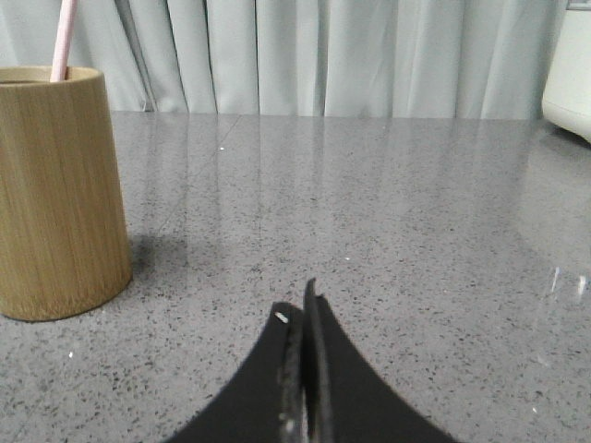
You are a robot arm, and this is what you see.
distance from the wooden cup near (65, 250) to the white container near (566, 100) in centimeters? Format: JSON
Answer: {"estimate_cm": 62.4}
